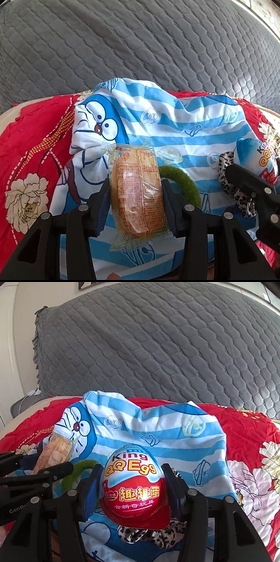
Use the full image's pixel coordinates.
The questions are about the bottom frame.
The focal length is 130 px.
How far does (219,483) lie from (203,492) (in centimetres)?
2.9

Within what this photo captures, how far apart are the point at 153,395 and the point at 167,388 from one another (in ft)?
0.191

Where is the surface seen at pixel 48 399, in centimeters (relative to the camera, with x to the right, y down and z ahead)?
(-44.6, -11.8, 53.0)

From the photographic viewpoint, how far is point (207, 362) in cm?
38.0

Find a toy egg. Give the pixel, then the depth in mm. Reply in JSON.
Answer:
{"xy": [134, 487], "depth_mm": 73}

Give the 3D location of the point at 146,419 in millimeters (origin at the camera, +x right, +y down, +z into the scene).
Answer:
(11, -3, 223)

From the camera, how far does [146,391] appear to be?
480 mm

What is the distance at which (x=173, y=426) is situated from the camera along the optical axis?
7.85 inches

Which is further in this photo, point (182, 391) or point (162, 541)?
point (182, 391)

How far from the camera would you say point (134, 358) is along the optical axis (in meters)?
0.438

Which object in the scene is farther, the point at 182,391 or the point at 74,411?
the point at 182,391

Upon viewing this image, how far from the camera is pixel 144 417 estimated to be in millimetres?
231

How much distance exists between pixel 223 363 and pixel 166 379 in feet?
0.728

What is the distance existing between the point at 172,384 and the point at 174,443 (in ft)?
0.936

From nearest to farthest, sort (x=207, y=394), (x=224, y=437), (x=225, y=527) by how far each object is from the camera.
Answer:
(x=225, y=527) < (x=224, y=437) < (x=207, y=394)

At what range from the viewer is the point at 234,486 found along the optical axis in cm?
14.3

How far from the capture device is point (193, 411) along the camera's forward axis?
18.7 centimetres

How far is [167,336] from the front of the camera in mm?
381
